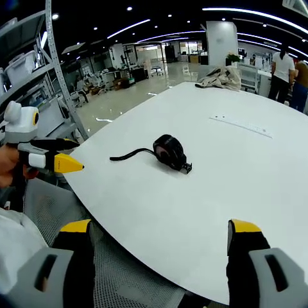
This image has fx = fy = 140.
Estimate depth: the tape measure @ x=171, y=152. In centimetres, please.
about 34 cm
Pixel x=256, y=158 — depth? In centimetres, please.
about 34 cm
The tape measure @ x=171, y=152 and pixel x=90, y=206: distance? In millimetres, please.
about 270 mm
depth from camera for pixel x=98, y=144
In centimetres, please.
about 55 cm
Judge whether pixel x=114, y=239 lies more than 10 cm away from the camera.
yes
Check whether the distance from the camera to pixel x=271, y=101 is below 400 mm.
no
